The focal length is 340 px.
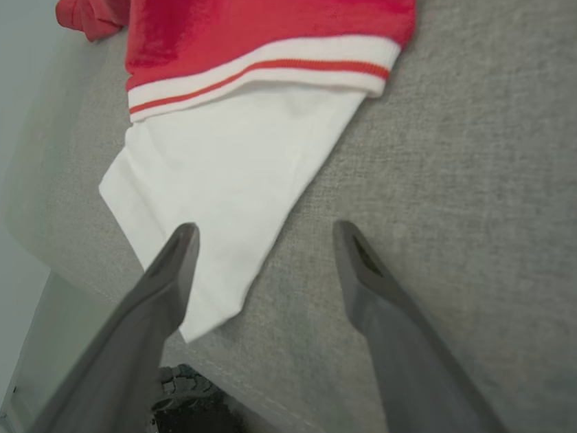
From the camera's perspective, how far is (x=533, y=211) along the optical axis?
8.8 cm

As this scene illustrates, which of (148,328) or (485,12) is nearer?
(148,328)

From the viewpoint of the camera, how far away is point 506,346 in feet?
0.294

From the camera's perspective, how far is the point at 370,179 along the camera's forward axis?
0.116 metres

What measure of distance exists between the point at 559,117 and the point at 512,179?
1.8cm

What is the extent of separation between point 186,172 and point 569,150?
14.6 centimetres

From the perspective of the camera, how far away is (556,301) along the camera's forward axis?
0.084 metres

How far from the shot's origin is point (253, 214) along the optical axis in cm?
14.0

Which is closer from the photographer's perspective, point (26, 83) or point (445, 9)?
point (445, 9)

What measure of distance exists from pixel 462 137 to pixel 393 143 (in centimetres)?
2.0

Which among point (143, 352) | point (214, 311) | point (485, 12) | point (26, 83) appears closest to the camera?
point (143, 352)

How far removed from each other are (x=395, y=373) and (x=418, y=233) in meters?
0.048

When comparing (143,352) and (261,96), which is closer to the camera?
(143,352)

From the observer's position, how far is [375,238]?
113 millimetres

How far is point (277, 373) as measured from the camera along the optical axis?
13.4cm

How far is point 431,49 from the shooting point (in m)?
0.110

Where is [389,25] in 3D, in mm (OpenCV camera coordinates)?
(33, -63, 113)

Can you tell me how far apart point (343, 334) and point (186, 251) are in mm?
61

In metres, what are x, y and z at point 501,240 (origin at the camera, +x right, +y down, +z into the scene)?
(0.054, 0.006, 0.092)

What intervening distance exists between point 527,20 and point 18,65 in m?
1.087

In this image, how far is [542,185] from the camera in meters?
0.088

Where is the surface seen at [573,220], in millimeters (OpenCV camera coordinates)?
(66, 1, 83)

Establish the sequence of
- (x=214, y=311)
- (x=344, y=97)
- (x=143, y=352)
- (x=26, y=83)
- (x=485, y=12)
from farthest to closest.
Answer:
(x=26, y=83)
(x=214, y=311)
(x=344, y=97)
(x=485, y=12)
(x=143, y=352)
